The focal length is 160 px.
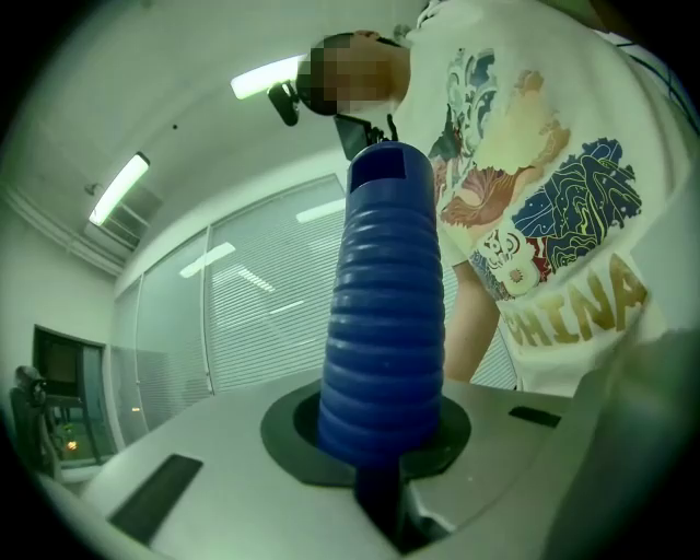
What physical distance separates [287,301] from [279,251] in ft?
1.215

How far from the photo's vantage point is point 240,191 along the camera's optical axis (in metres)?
1.304

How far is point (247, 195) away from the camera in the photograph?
1289 millimetres

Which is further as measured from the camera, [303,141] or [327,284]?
[303,141]

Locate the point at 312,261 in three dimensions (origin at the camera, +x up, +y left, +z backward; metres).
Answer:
(0.120, 0.253, -1.019)

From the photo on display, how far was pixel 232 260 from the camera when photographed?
3.579ft

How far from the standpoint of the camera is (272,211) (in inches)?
47.78

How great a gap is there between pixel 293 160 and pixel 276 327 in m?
1.523

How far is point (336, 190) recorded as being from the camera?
1228 millimetres

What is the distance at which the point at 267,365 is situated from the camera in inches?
32.36

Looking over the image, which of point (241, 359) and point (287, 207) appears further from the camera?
point (287, 207)

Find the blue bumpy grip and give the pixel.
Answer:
[383, 317]

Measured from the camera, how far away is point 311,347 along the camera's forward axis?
843 mm

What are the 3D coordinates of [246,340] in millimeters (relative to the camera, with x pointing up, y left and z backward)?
(-367, 648, -881)

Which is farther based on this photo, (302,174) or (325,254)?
(302,174)

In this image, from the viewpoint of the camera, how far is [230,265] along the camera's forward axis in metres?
1.080

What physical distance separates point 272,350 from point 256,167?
5.596ft

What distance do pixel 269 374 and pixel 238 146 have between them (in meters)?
2.541
